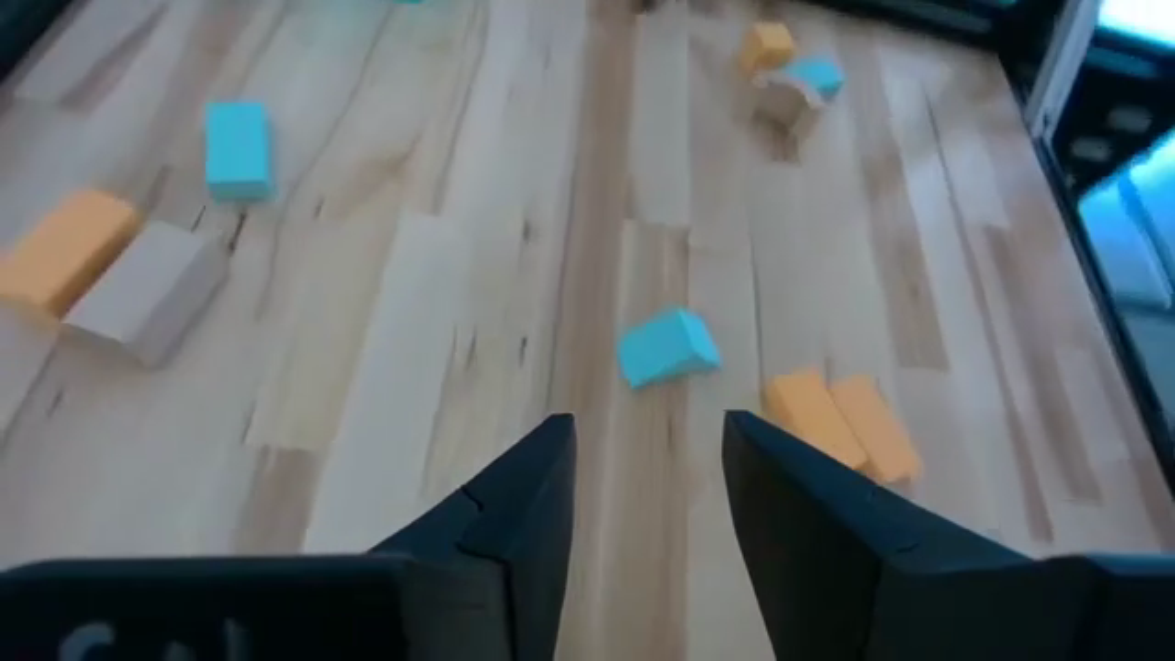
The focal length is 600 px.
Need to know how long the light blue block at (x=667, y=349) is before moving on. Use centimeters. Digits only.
5.1
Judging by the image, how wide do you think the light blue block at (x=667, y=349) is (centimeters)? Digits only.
3.6
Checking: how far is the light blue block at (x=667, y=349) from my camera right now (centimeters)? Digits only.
32.0
